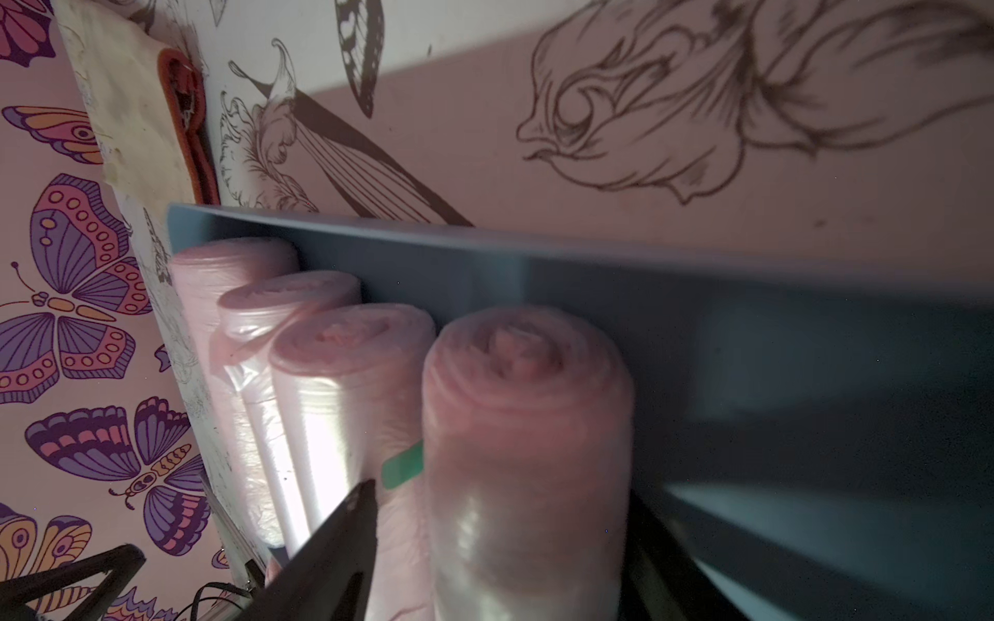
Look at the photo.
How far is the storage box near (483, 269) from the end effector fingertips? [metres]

~0.06 m

